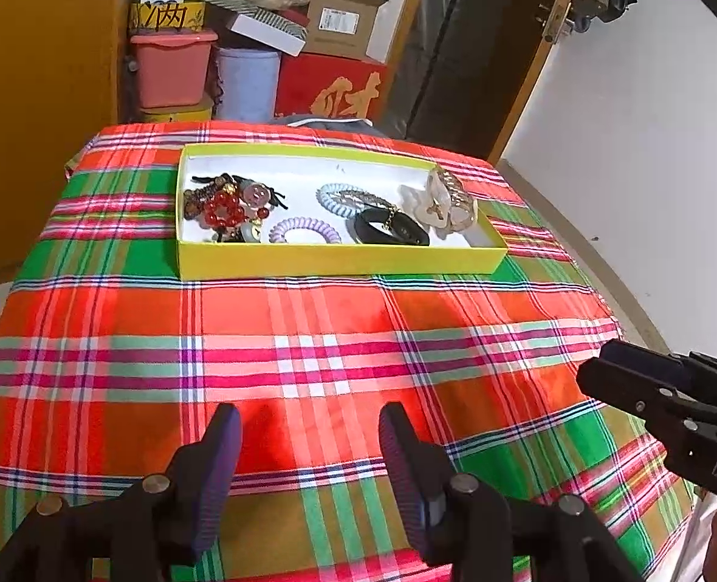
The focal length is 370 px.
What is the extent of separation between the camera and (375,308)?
26.7 cm

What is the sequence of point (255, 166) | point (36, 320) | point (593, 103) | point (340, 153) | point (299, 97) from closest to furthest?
point (36, 320) < point (255, 166) < point (340, 153) < point (299, 97) < point (593, 103)

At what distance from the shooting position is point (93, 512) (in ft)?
0.188

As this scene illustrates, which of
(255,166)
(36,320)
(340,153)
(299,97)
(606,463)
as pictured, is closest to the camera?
(36,320)

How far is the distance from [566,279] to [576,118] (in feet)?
5.676

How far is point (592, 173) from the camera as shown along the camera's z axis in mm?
1570

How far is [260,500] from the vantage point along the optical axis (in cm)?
15.5

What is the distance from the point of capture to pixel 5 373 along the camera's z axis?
140 millimetres

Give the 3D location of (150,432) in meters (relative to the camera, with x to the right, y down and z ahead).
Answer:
(-0.104, 0.072, 0.158)

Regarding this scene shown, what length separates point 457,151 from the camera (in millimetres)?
2126

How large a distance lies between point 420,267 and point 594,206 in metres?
1.798

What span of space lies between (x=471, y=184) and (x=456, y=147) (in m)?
1.877

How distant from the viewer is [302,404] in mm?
199

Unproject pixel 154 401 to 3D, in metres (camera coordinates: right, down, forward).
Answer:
(-0.107, 0.058, 0.170)

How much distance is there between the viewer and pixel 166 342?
196mm

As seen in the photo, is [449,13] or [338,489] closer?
[338,489]

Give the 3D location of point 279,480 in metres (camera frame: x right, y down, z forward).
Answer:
(-0.038, 0.094, 0.165)

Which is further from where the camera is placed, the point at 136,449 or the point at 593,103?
the point at 593,103

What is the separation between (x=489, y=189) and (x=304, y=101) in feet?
2.817

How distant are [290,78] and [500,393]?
1106 millimetres

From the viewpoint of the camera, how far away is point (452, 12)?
144.3 centimetres

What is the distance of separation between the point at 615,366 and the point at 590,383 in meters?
0.016

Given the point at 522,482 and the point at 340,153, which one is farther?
the point at 340,153
